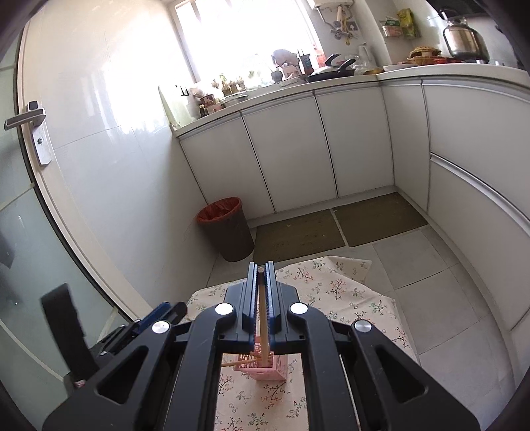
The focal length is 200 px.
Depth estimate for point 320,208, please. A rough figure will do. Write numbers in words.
One hundred twenty-eight centimetres

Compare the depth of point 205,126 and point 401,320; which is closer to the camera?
Point 401,320

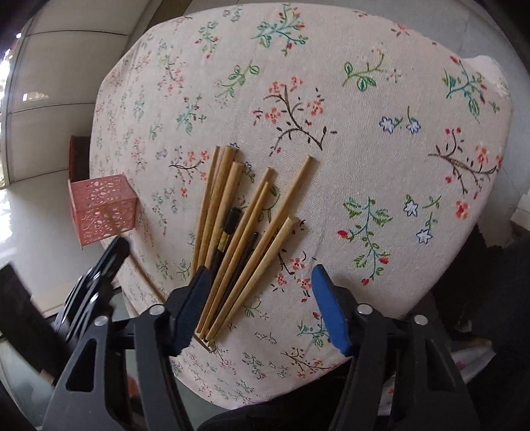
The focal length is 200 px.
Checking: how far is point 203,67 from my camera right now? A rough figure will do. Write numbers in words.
Fourteen centimetres

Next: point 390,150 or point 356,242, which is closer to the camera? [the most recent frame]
Point 390,150

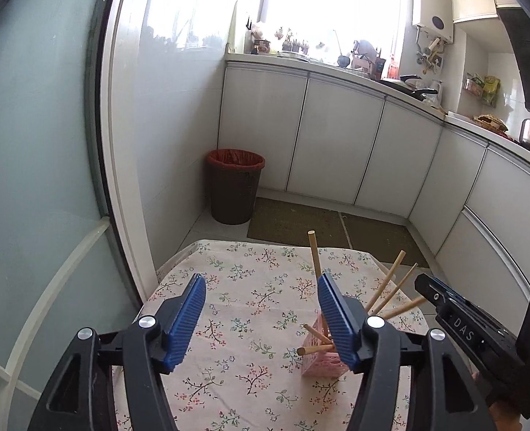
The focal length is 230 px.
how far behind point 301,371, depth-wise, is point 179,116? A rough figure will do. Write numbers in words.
Thirty-four centimetres

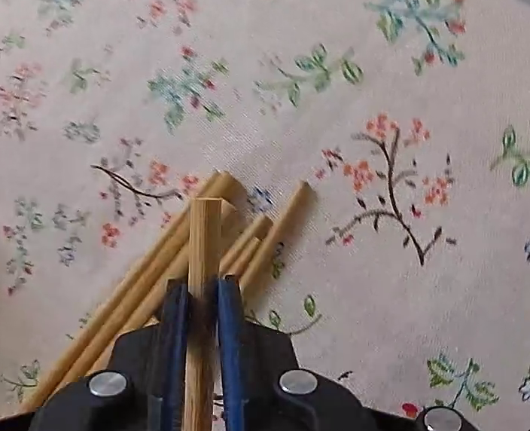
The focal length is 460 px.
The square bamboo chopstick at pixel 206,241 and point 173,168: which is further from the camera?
Point 173,168

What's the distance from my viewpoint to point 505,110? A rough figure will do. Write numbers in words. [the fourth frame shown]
Sixteen centimetres

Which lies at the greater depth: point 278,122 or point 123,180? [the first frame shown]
Point 278,122

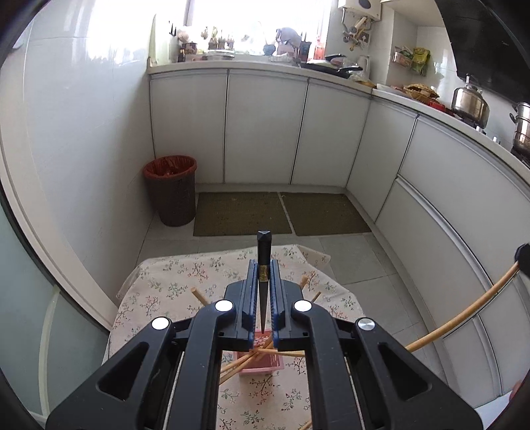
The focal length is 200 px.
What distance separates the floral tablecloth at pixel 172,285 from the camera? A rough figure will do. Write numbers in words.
Forty-five centimetres

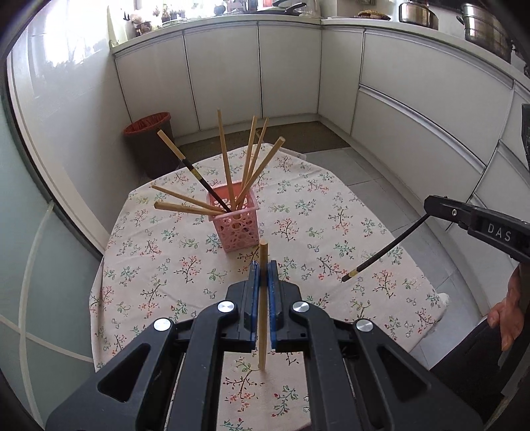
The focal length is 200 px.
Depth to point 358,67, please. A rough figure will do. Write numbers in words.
Seventy-five centimetres

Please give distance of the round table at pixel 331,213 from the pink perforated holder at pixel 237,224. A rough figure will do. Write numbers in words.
Twenty-two centimetres

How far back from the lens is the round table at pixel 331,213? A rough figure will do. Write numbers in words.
Forty-three centimetres

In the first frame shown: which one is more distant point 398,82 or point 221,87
Point 221,87

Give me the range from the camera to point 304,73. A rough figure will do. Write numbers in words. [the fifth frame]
Eighty-three centimetres

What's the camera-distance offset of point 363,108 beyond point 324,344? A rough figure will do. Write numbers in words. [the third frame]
Seventy centimetres

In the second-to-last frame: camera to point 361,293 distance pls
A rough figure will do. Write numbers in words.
Seventy-eight centimetres

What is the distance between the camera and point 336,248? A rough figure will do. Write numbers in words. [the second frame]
Twelve centimetres

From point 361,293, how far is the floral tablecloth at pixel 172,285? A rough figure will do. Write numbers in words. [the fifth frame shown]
Seventy-five centimetres

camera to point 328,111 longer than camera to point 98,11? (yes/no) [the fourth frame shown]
No

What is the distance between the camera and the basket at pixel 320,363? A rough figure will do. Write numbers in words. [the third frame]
Twenty-six centimetres

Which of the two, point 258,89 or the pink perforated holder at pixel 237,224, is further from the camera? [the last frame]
Point 258,89

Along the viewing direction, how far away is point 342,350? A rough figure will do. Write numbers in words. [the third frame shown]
Seven centimetres

